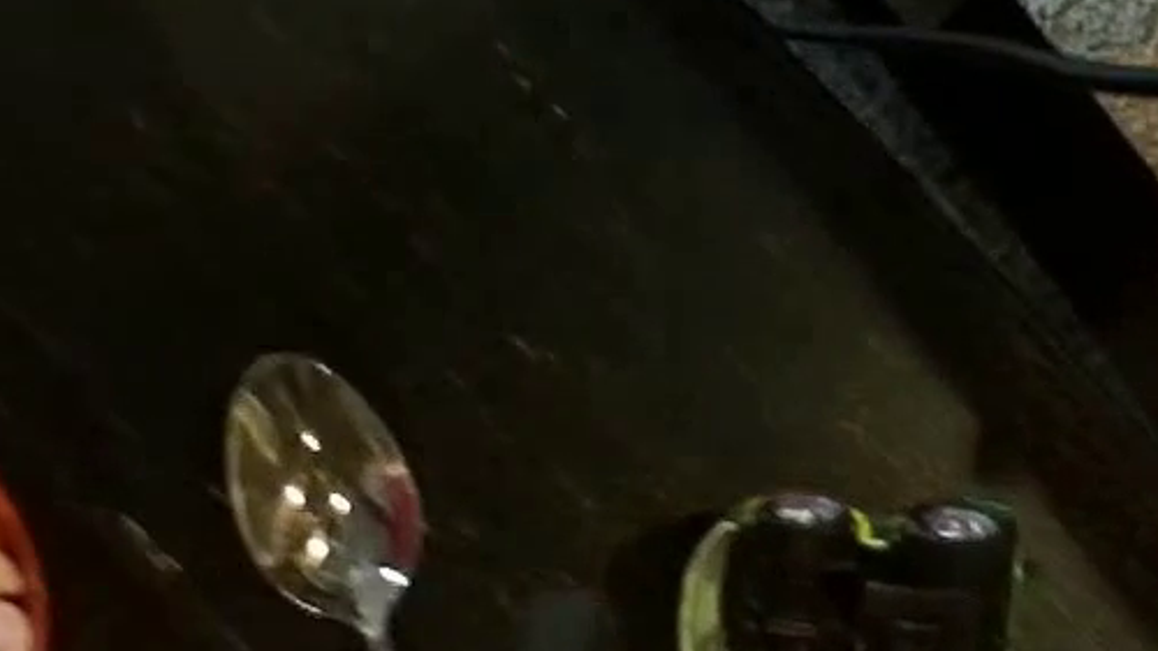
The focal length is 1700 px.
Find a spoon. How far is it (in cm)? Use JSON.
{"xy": [323, 492], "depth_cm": 41.6}
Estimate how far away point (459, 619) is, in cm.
43.6
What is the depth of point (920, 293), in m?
0.467
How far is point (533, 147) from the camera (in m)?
0.452
